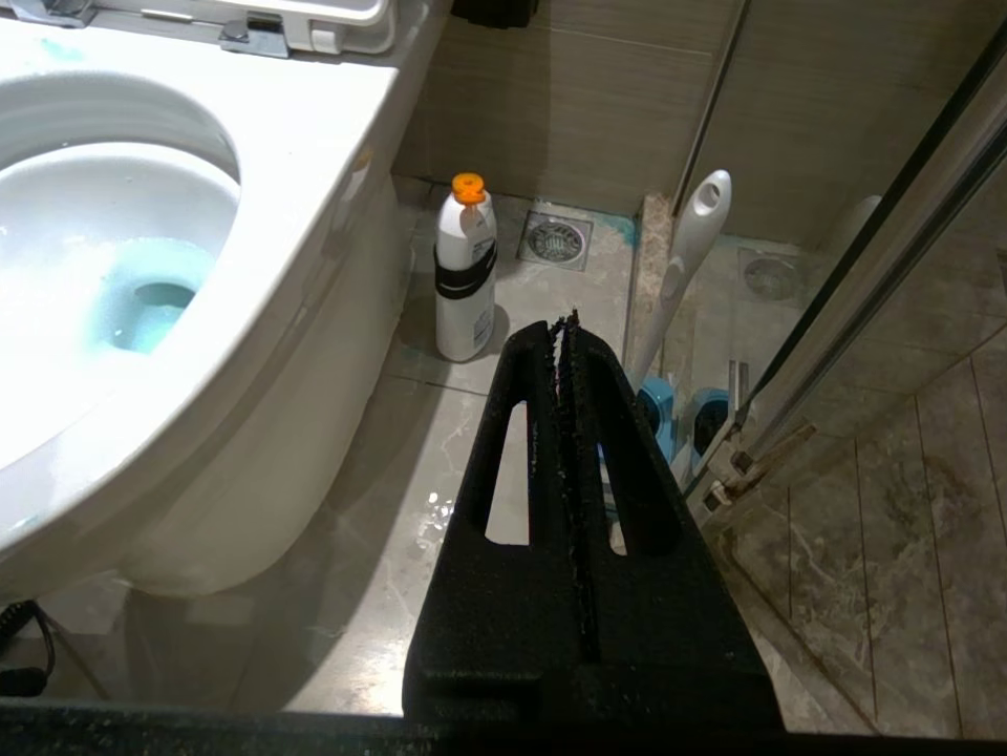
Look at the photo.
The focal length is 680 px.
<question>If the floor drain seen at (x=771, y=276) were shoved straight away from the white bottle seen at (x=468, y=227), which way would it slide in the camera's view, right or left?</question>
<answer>right</answer>
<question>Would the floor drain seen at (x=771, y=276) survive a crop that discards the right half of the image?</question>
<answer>no</answer>
